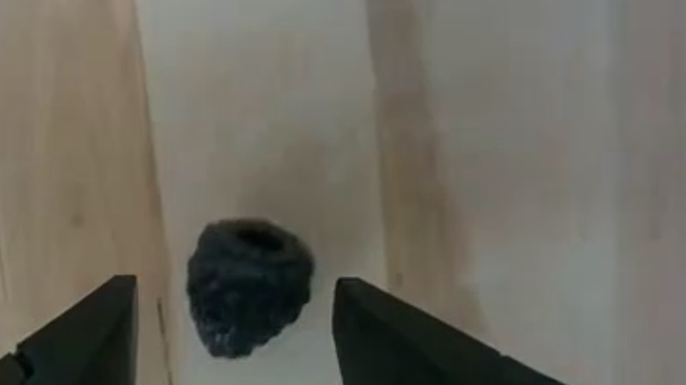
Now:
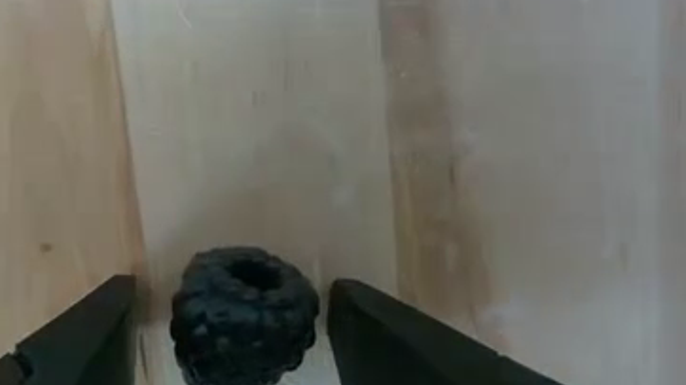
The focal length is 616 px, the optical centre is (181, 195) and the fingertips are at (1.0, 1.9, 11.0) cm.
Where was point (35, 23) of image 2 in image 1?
[70, 29]
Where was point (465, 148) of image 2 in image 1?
[442, 135]
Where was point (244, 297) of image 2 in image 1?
[250, 256]
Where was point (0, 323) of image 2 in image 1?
[39, 289]
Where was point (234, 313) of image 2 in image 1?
[241, 271]
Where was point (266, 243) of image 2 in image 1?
[269, 215]
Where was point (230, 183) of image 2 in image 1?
[237, 163]
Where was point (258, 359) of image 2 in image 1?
[262, 311]
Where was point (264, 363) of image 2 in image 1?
[267, 315]
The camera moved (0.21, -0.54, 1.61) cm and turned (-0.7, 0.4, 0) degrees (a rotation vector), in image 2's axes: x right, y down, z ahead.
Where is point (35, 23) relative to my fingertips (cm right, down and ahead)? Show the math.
Match in image 1: (70, 29)
Lens distortion: small
Corrected for the turn = (70, 29) rotated by (0.7, -0.4, 0) degrees = (65, 21)
Disparity in x = 65 − 35 = 30 px
Pixels from centre = 65 − 181 = -116 px
Depth = (focal length × move right − pixels from centre × move ahead) / disparity = (616 × 0.21 − (-116) × 1.61) / 30 = (129.36 − (-186.76)) / 30 = 316.12 / 30 = 10.5 cm
Right of the camera = (x − centre x) × depth / focal length = (35 − 181) × 10.5 / 616 = -2.5 cm
Down from the camera = (y − centre y) × depth / focal length = (23 − 195) × 10.5 / 616 = -2.9 cm
Offset = (right, down, depth) − fingertips = (-2.5, -2.9, 10.5) − (1.0, 1.9, 11.0) = (-3.5, -4.8, -0.5) cm
Between the fingers? no
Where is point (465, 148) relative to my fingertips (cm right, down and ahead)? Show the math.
Match in image 1: (442, 135)
Lens distortion: small
Corrected for the turn = (442, 135) rotated by (0.7, -0.4, 0) degrees = (437, 128)
Disparity in x = 437 − 465 = -28 px
Pixels from centre = 437 − 181 = 256 px
Depth = (focal length × move right − pixels from centre × move ahead) / disparity = (616 × 0.21 − 256 × 1.61) / (-28) = (129.36 − 412.16) / (-28) = -282.8 / (-28) = 10.1 cm
Right of the camera = (x − centre x) × depth / focal length = (465 − 181) × 10.1 / 616 = 4.7 cm
Down from the camera = (y − centre y) × depth / focal length = (148 − 195) × 10.1 / 616 = -0.8 cm
Offset = (right, down, depth) − fingertips = (4.7, -0.8, 10.1) − (1.0, 1.9, 11.0) = (3.7, -2.7, -0.9) cm
Between the fingers? no
